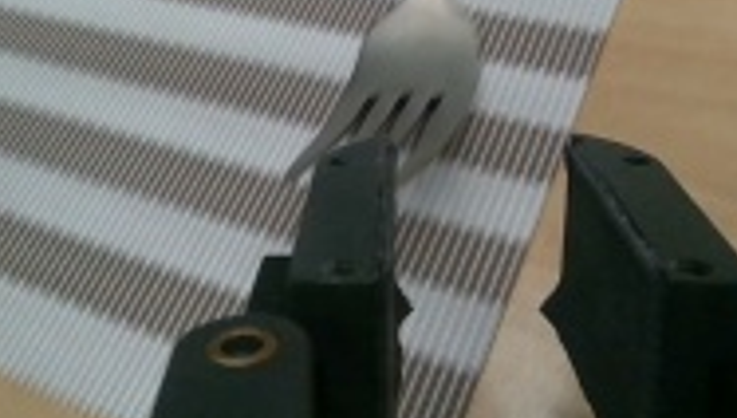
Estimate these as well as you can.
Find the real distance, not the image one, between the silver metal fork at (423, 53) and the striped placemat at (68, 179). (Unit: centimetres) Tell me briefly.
Best guess: 7.2 cm.
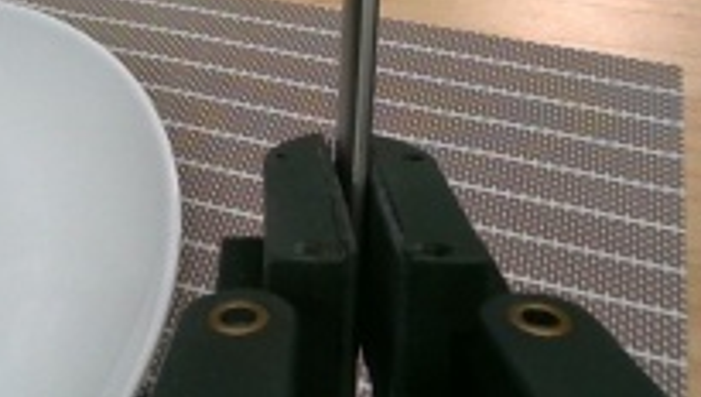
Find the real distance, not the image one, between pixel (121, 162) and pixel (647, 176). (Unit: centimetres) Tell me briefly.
Best guess: 14.6 cm.
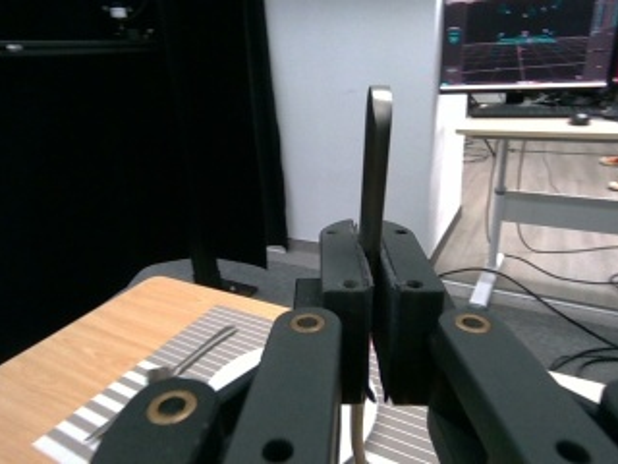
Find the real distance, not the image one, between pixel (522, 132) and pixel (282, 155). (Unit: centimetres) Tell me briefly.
Best guess: 109.1 cm.
